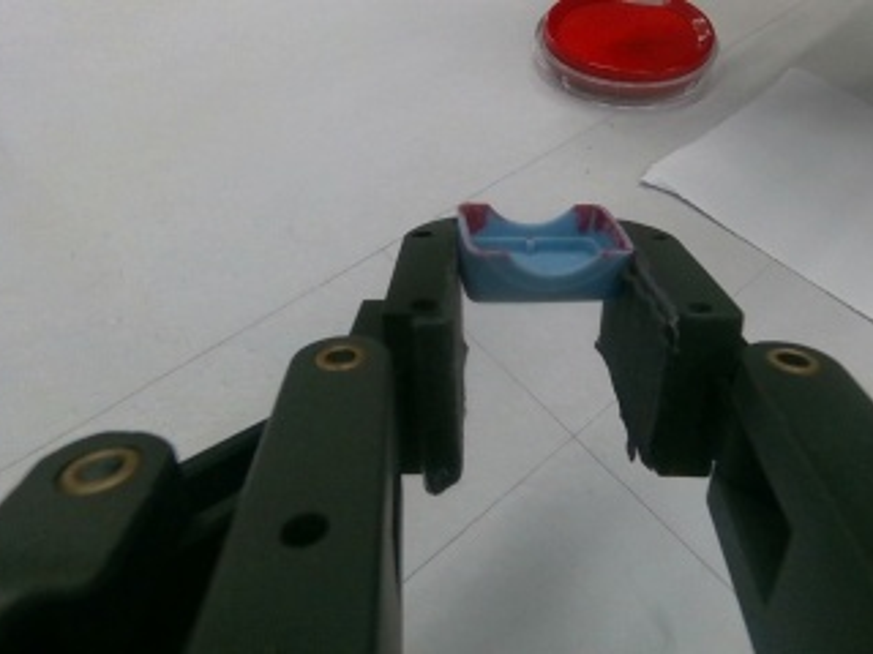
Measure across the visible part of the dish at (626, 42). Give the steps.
Physical size ≈ 7.2 cm
Edges: (544, 50), (713, 50)
Size in pixels = 713 - 544 = 169 px
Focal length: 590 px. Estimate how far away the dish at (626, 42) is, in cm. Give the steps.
Distance = focal length × physical size / size in pixels = 590 × 7.2 / 169 = 25.1 cm
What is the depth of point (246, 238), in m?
0.20
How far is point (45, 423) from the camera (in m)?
0.16
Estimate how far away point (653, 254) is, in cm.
10.3
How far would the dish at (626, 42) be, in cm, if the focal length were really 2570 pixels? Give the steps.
Distance = focal length × physical size / size in pixels = 2570 × 7.2 / 169 = 109.5 cm
